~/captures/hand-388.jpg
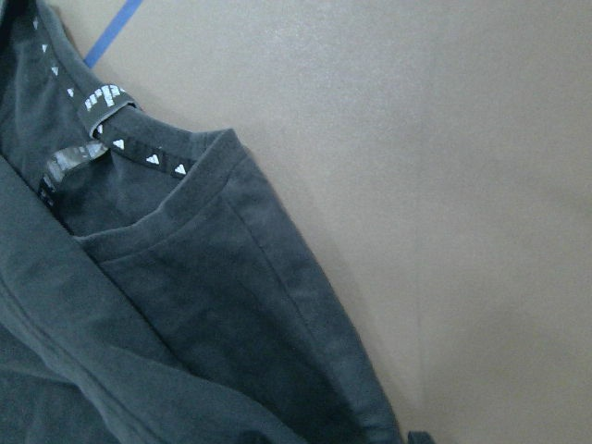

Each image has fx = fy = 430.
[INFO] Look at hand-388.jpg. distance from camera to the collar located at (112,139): 0.216m
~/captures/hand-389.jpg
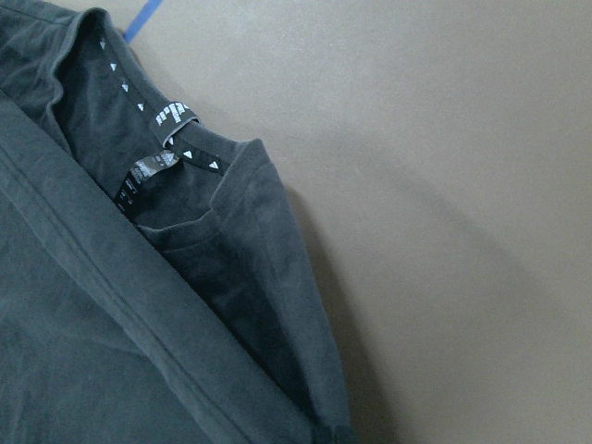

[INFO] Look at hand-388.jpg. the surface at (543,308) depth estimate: 0.147m
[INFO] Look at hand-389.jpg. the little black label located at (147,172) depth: 0.278m
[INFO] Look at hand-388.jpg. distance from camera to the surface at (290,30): 0.200m
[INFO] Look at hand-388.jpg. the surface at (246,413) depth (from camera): 0.169m
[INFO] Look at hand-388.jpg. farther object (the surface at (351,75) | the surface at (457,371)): the surface at (351,75)
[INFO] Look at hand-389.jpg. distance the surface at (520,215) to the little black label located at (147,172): 0.220m
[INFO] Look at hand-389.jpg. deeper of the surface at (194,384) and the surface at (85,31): the surface at (85,31)
